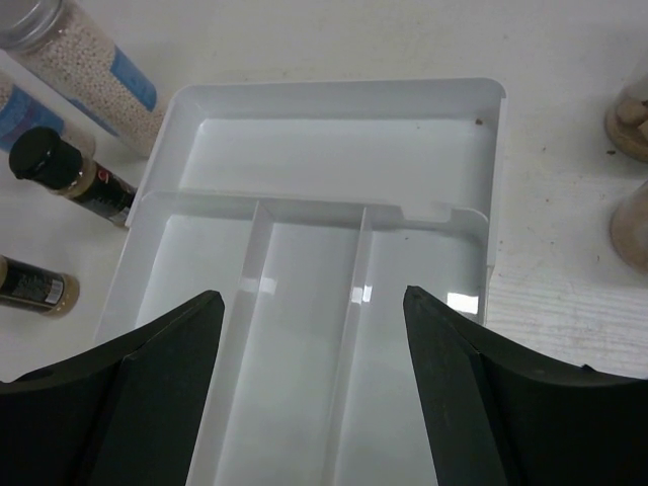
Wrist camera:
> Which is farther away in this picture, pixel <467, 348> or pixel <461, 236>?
pixel <461, 236>
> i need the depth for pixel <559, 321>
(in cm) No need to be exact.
25
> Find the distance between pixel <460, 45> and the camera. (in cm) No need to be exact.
33
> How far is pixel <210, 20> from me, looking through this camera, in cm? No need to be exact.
43
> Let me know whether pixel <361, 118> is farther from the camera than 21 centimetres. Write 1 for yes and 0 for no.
1
